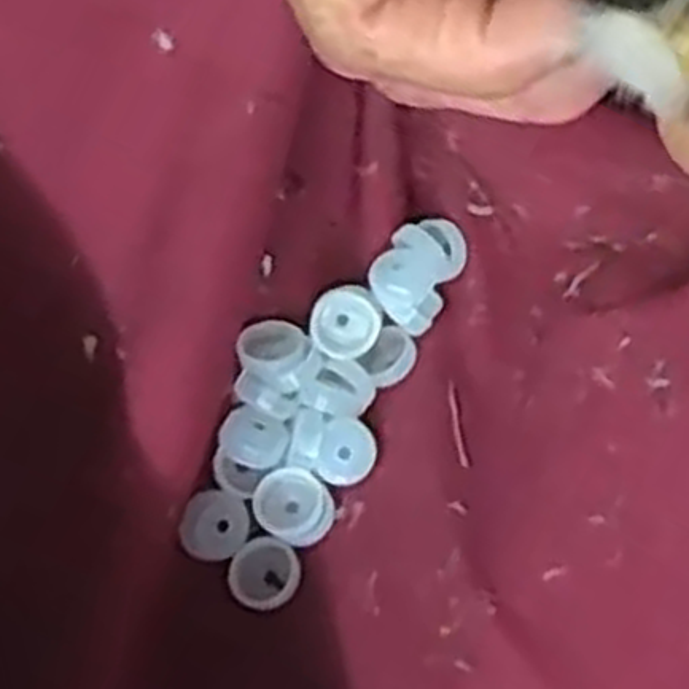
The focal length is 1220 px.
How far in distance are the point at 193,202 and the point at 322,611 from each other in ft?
0.33

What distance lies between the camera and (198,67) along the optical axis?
29.7 centimetres

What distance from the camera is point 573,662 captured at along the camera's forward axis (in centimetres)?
25.3

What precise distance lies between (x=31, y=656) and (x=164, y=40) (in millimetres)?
145

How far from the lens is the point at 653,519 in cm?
25.6

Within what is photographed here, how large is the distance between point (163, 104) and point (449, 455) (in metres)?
0.11

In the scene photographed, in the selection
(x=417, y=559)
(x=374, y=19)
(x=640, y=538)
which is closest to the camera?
(x=374, y=19)

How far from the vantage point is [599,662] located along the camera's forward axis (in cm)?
25.1

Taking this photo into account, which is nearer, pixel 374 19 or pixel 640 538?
pixel 374 19

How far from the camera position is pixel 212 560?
0.994 ft

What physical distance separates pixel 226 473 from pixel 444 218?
8.6 cm

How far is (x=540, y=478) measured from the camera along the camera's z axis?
27.3cm

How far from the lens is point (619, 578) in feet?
0.84

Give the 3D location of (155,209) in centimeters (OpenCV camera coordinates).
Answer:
(-4.3, -3.2, 28.7)

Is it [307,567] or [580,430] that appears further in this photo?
[307,567]

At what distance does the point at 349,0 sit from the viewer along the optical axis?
0.617ft

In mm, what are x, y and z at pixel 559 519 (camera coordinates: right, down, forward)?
(47, 38, 265)

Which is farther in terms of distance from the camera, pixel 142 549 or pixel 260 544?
pixel 260 544

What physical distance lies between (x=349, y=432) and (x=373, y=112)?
0.266ft

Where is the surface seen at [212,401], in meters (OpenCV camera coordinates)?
(-0.030, 0.013, 0.287)

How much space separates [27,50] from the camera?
304 mm

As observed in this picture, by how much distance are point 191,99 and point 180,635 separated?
0.417 ft

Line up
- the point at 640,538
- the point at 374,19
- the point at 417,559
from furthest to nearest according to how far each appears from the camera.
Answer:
the point at 417,559 → the point at 640,538 → the point at 374,19
